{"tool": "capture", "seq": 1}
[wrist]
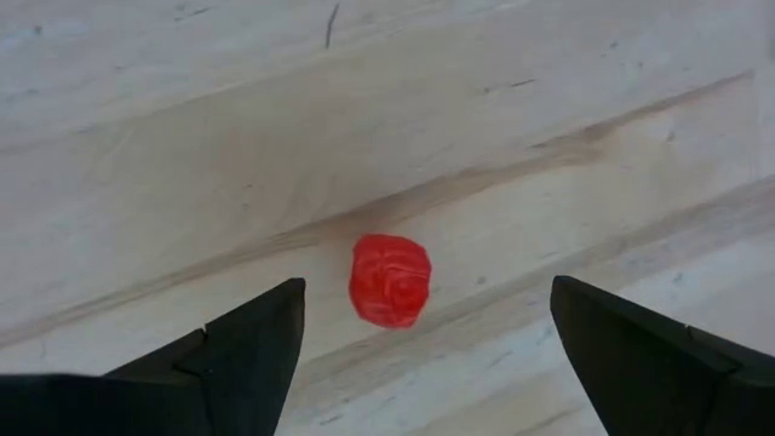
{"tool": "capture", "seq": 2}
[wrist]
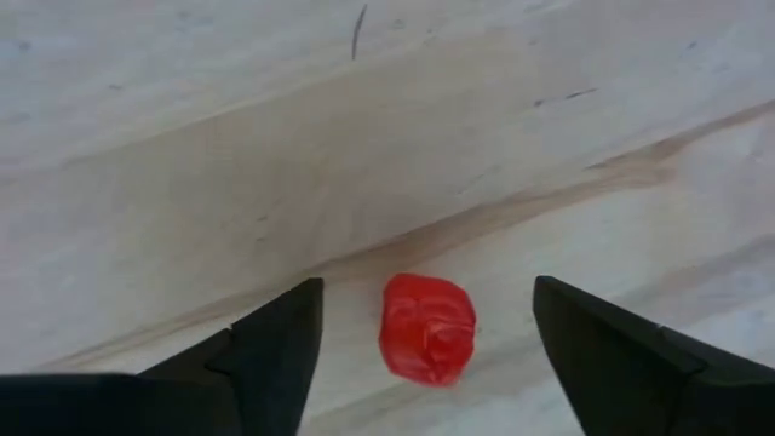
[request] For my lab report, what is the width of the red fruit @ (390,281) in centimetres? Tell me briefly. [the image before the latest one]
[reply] About 2.4 cm across.
